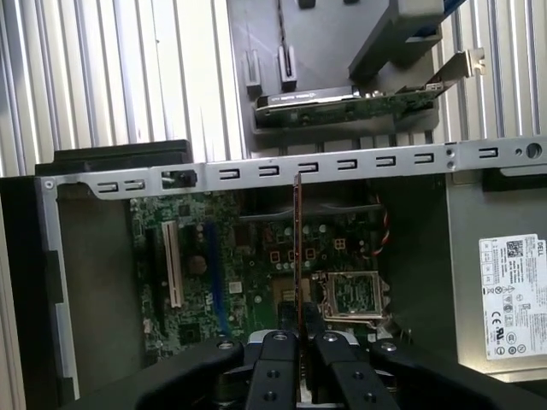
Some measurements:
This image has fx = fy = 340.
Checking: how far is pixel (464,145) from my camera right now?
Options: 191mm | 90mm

191mm

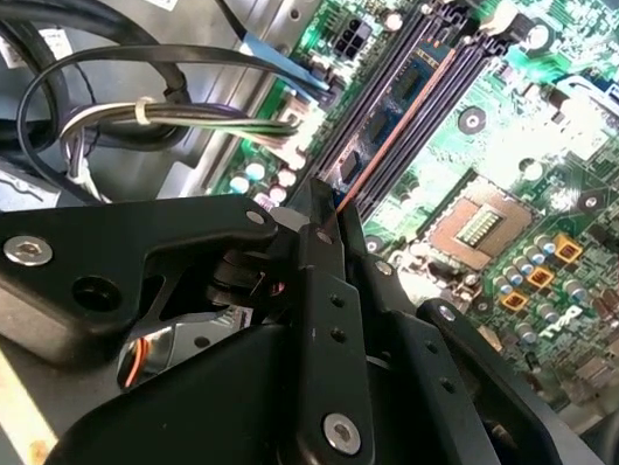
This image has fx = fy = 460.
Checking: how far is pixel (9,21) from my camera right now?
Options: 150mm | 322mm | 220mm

150mm

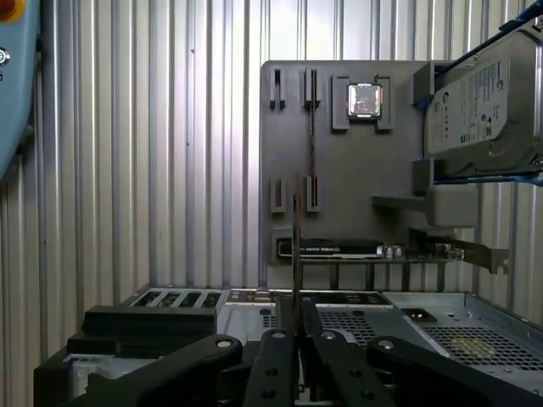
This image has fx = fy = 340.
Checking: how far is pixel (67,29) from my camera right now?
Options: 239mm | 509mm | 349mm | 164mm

349mm

